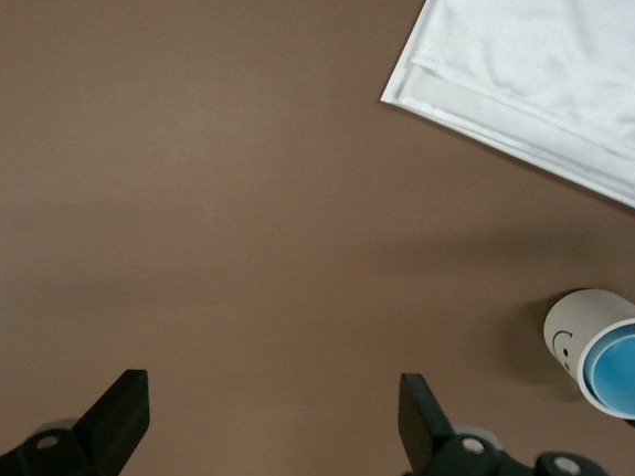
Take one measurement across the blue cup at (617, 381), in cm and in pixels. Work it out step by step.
Physical size ≈ 7.5 cm
Opposite edges: (617, 328), (617, 411)
Size in pixels = 411 − 328 = 83 px
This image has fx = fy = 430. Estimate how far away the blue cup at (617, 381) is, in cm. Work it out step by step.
Depth = focal length × physical size / size in pixels = 430 × 7.5 / 83 = 38.9 cm
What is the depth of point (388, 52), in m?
0.413
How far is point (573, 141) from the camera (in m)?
0.404
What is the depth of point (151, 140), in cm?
46.2
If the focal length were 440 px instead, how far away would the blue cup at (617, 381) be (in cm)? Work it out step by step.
Depth = focal length × physical size / size in pixels = 440 × 7.5 / 83 = 39.8 cm
